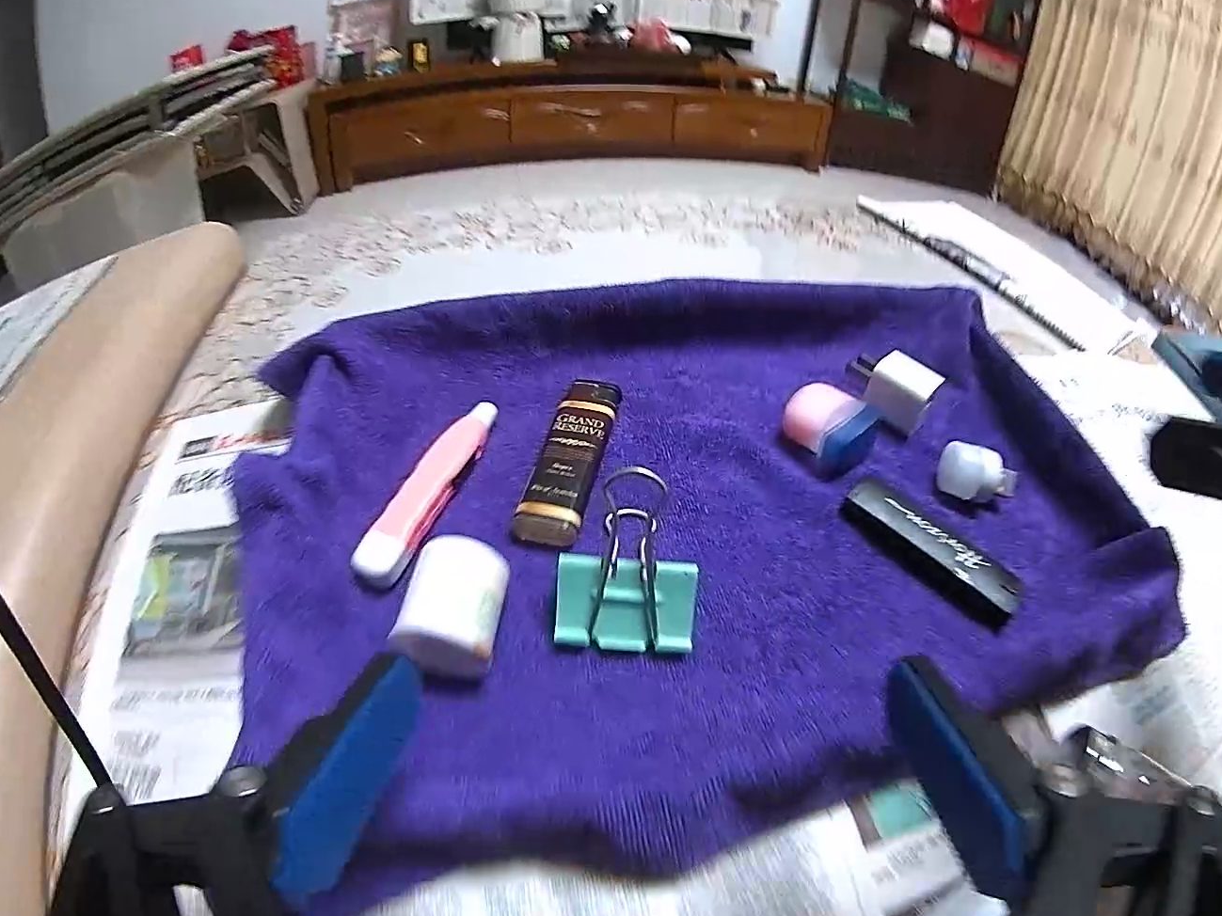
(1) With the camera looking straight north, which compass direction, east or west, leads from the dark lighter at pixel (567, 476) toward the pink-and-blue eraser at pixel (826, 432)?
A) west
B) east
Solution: B)
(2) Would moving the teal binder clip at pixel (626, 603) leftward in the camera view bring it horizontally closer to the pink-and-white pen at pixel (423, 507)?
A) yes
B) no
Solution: A)
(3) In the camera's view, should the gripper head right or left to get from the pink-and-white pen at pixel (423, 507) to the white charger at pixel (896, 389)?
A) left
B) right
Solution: B)
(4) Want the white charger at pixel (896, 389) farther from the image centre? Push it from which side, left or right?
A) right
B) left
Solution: B)
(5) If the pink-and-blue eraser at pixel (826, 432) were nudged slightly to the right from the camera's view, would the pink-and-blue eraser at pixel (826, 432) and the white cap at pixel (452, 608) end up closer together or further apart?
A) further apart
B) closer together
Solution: A)
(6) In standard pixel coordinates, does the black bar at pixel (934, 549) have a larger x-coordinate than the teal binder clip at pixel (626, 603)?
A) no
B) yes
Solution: B)
